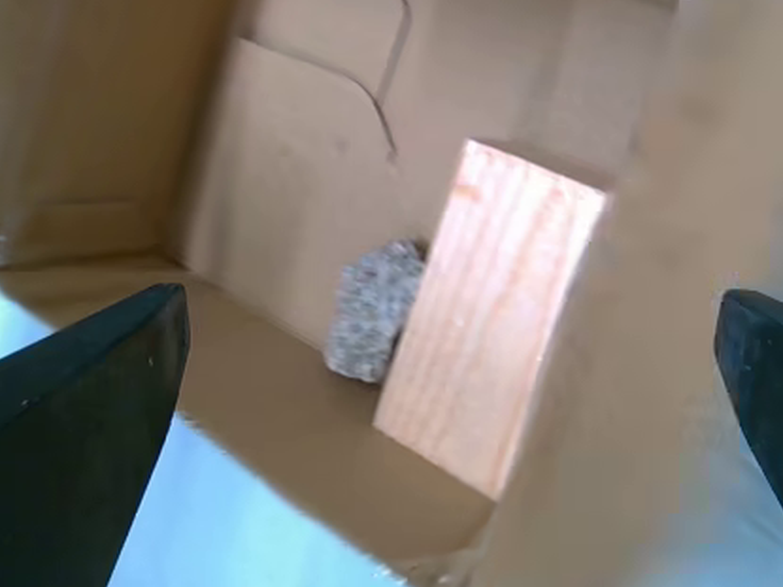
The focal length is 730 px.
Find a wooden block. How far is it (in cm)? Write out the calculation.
Pixel: (517, 223)
Opposite edges: (434, 462), (537, 165)
Span in pixels = sqrt((537 - 434)**2 + (462 - 165)**2) = 314 px
Real span ~ 12.2 cm
Depth = focal length * real span / span in pixels = 730 * 12.2 / 314 = 28.4 cm
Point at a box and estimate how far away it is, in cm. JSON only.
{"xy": [127, 44], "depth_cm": 32.5}
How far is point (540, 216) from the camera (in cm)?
25.9
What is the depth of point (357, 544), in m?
0.228
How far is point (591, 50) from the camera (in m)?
0.292
